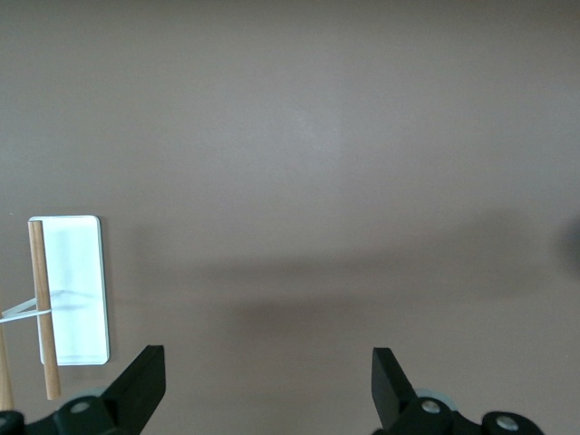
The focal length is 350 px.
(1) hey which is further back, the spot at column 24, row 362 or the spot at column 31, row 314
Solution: the spot at column 24, row 362
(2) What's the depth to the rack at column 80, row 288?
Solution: approximately 21.9 in
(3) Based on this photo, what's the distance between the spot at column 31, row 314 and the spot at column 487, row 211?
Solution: approximately 26.5 in
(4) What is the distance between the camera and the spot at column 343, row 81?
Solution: approximately 20.9 in
